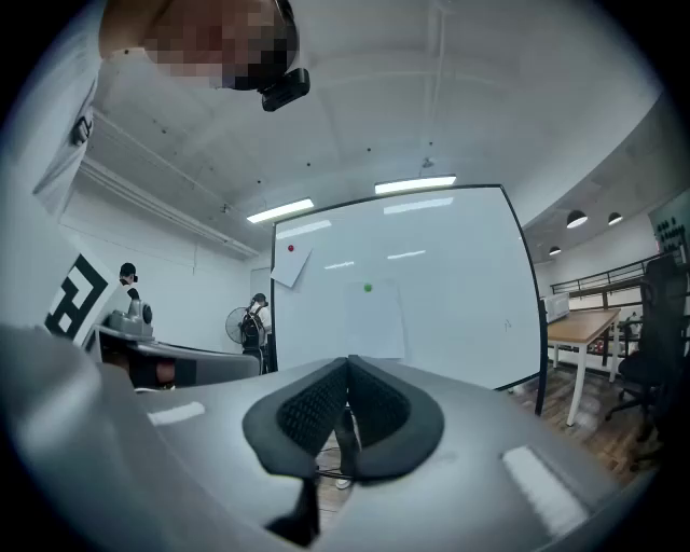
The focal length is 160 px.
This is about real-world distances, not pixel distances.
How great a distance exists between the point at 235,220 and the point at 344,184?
243.9 centimetres

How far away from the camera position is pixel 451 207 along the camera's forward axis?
0.607 meters

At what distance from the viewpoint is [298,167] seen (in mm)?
2453

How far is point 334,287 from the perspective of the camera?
2.130 feet

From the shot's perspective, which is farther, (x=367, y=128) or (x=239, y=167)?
(x=239, y=167)

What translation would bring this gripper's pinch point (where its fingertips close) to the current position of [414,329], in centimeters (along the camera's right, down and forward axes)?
(25.4, 14.6, 43.8)

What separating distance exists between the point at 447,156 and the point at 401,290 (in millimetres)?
3199

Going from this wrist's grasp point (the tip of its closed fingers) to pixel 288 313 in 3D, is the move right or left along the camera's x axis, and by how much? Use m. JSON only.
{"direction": "left", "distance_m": 0.240}

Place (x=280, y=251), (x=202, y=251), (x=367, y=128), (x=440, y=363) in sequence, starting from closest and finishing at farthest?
(x=440, y=363)
(x=280, y=251)
(x=367, y=128)
(x=202, y=251)

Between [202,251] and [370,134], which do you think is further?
[202,251]

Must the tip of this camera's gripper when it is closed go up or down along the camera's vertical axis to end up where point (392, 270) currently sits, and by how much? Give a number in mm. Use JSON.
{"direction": "up", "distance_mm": 69}

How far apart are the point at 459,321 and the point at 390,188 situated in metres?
1.897

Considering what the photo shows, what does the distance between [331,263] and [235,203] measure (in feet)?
11.750

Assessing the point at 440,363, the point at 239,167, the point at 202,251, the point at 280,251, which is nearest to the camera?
the point at 440,363

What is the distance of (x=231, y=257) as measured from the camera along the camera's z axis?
336.3 cm

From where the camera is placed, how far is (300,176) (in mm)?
2624

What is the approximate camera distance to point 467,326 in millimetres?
500

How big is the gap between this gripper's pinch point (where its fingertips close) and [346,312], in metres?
0.518

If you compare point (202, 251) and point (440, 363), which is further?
point (202, 251)

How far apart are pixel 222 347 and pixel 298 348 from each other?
3300 millimetres

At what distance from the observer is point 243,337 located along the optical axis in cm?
204.5

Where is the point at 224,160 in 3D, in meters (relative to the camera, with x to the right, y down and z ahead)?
(-2.000, -1.890, 1.994)

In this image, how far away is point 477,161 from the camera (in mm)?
2239

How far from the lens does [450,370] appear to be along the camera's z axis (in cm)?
47.8

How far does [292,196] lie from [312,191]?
429 mm

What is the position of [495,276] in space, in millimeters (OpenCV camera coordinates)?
(587, 9, 508)

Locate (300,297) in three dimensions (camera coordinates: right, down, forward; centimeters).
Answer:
(-19.3, 9.7, 67.4)
